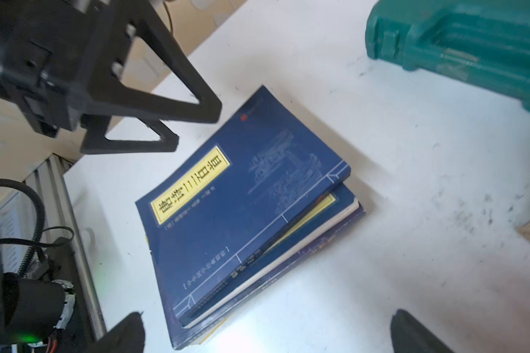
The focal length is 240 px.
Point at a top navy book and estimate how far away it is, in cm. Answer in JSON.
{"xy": [262, 170], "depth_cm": 23.0}
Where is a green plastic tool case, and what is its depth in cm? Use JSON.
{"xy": [509, 33], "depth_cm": 21.4}
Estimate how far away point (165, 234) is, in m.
0.240
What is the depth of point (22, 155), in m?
0.467
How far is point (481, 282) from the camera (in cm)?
18.8
